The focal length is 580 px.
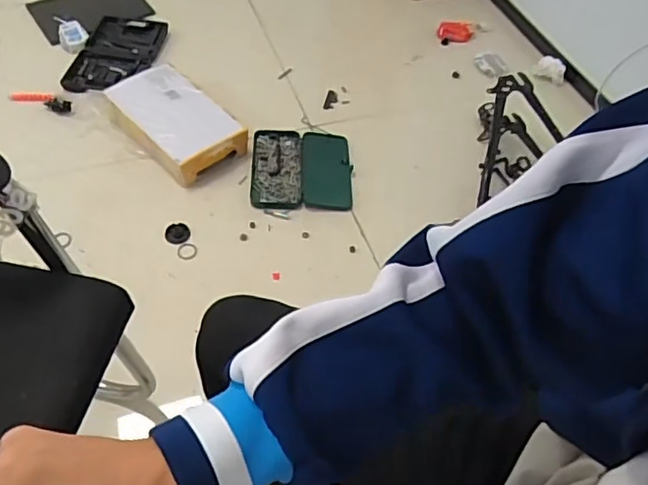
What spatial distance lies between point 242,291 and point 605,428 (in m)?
0.916

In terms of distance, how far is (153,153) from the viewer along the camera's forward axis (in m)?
1.382

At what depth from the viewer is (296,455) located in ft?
1.028

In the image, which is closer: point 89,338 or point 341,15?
point 89,338

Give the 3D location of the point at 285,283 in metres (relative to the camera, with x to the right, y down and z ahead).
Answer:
(-0.087, 0.088, 1.261)

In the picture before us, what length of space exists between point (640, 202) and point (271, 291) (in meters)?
1.009

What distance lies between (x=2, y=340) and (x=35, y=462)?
41.3cm

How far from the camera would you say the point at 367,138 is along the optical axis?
1526 millimetres

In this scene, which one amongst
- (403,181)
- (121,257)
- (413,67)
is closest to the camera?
(121,257)

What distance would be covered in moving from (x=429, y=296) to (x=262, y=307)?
0.944ft

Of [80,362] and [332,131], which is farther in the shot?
[332,131]

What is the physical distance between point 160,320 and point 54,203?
0.367 m

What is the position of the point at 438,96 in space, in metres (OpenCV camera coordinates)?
(0.317, -0.411, 1.636)

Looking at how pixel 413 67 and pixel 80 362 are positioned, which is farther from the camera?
pixel 413 67

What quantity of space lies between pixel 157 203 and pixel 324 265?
0.415 m

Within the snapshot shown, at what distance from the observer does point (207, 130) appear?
4.572 ft

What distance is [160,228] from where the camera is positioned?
1.285m

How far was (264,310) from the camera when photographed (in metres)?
0.622

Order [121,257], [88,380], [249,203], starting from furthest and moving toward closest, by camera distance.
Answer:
[249,203]
[121,257]
[88,380]

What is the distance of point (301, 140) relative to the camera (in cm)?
146.7

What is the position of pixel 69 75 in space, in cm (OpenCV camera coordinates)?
(-70.9, -46.4, 155.6)

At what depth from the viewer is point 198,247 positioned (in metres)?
1.271

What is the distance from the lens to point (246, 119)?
4.889 ft
